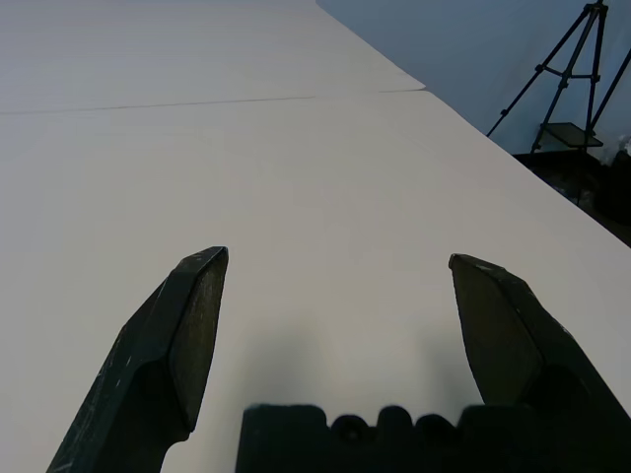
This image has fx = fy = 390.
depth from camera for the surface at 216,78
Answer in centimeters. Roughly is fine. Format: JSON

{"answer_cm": 45}

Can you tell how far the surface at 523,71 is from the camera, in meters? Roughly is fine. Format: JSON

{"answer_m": 1.49}

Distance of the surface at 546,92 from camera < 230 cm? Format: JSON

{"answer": true}

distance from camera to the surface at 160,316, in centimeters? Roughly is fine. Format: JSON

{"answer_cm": 9}

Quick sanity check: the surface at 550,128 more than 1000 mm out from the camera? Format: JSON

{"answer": true}

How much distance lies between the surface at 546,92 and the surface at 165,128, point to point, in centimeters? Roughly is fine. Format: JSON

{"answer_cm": 177}

